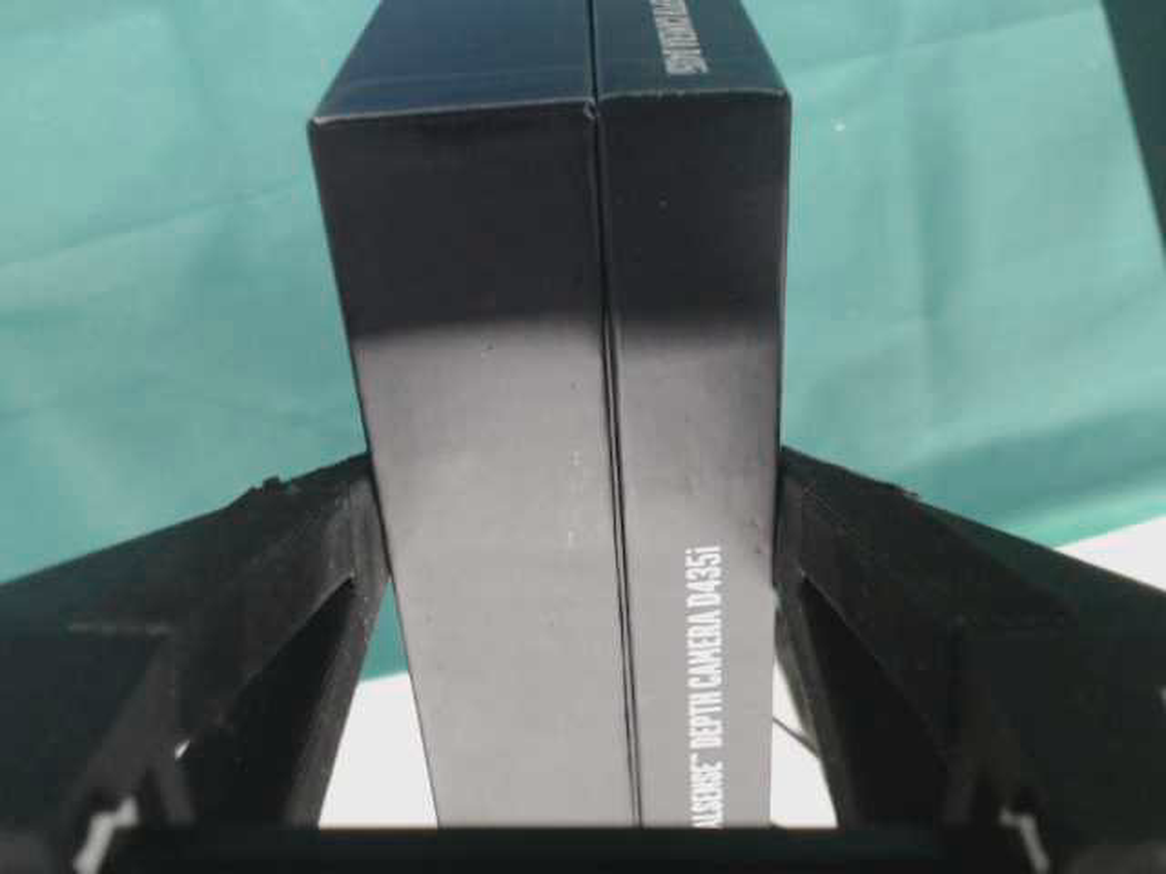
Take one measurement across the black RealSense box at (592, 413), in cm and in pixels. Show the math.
Actual size ≈ 5.1 cm
Endpoints: (361, 413), (778, 413)
Apparent size = 778 − 361 = 417 px
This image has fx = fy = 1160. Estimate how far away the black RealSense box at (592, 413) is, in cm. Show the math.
Distance from the camera = focal length × actual size ÷ apparent size = 1160 × 5.1 ÷ 417 = 14.2 cm
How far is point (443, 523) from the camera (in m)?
0.151
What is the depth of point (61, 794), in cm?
8.7
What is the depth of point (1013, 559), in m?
0.110
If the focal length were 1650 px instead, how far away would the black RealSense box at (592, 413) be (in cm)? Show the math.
Distance from the camera = focal length × actual size ÷ apparent size = 1650 × 5.1 ÷ 417 = 20.2 cm
